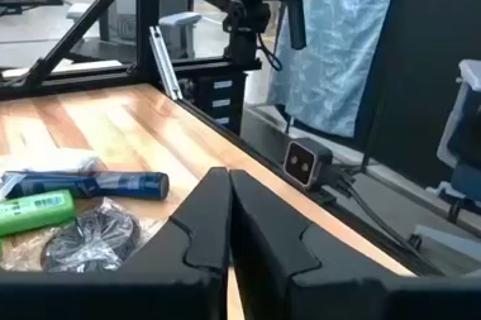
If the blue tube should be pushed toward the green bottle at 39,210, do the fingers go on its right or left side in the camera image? right
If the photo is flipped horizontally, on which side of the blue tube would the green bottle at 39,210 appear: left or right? right
